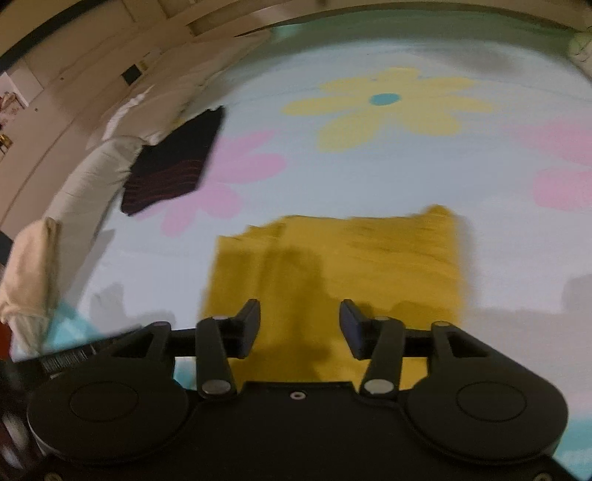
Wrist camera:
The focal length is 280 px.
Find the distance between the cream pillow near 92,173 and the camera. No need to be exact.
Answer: That's 44cm.
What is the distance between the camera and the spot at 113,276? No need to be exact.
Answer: About 35cm from the camera.
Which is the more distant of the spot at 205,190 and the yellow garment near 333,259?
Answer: The spot at 205,190 is further away.
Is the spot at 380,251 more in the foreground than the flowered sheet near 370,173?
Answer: Yes.
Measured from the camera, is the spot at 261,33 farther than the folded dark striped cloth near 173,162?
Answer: Yes.
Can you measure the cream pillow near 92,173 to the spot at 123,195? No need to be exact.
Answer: Close to 12cm.
